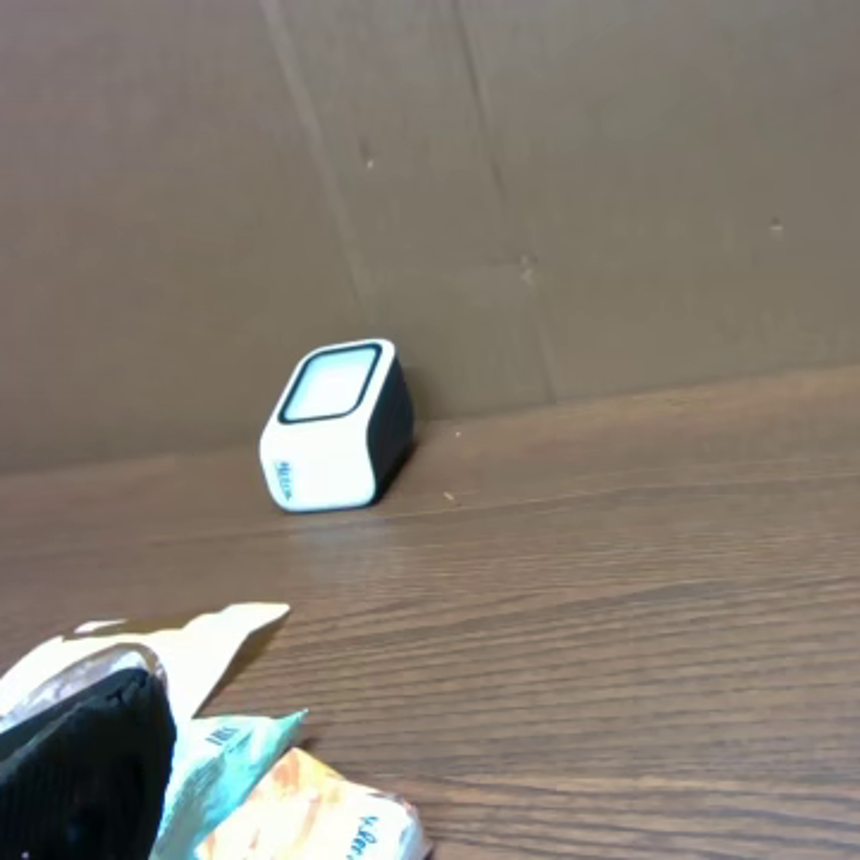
(1) My hand camera: how far up or down to the teal packet from my aim?
Solution: down 19.9 cm
(2) Left or right: where is the teal packet relative to the jaws?
Solution: left
(3) Tell me the along-axis distance from the gripper's tips to the teal packet.
Solution: 17.8 cm
